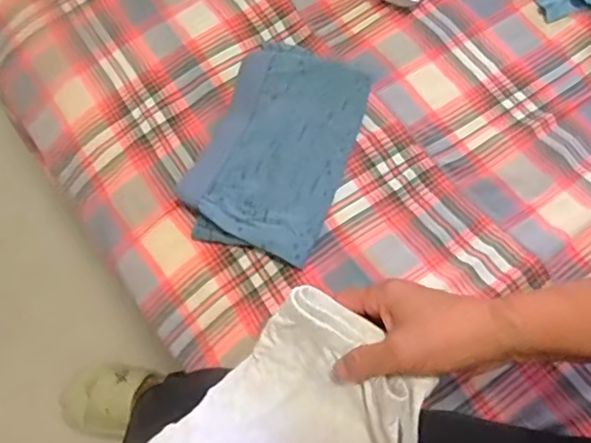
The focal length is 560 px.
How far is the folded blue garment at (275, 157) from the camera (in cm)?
56.9
